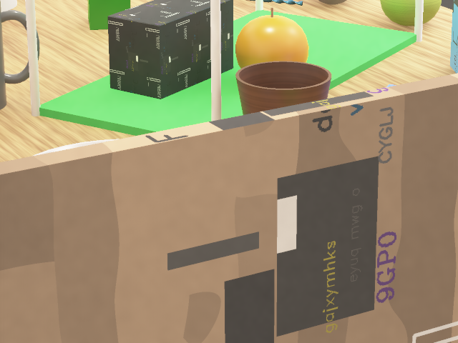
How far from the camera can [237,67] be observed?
5.423 ft

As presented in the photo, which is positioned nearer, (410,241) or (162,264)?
(162,264)

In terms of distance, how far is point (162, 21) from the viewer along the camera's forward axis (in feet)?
5.04

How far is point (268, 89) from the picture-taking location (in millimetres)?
1365

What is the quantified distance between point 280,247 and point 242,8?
89.3 cm

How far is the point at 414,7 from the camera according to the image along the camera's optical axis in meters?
1.80

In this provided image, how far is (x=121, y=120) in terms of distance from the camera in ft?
4.89

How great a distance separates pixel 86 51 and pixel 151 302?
769mm

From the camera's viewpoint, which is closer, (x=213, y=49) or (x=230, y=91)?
(x=213, y=49)

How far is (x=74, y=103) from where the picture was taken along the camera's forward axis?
1.54 meters

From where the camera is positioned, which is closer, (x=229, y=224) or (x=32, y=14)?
(x=229, y=224)

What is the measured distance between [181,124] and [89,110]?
0.339 feet

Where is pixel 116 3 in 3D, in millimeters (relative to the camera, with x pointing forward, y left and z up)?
(1820, 134, 199)

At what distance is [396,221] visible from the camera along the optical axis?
1.11 meters

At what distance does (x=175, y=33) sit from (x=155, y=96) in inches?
2.61

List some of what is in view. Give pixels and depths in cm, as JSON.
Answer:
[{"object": "box", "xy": [166, 46], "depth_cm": 154.0}]

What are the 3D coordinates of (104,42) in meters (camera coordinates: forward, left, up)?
(1.778, 0.145, 0.150)

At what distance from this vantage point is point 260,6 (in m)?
1.87
